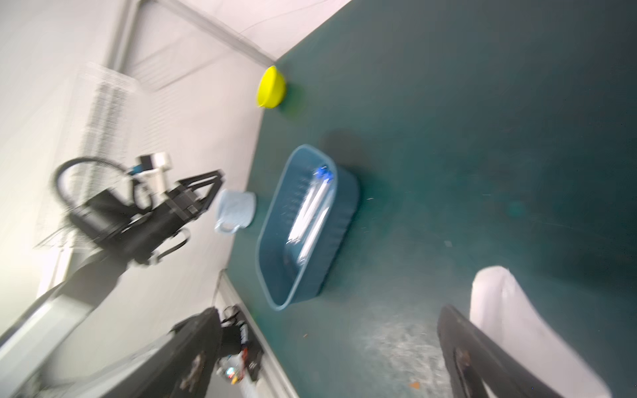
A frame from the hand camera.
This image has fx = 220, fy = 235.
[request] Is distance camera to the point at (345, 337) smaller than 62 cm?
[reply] Yep.
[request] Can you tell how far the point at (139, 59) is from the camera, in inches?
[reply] Approx. 24.1 in.
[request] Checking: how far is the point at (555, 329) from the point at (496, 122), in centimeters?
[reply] Approx. 17.6 cm.
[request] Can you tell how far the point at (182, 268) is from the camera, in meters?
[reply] Approx. 0.732 m.
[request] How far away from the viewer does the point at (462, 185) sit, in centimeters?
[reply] Approx. 24.2 cm.
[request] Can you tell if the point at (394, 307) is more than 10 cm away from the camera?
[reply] Yep.
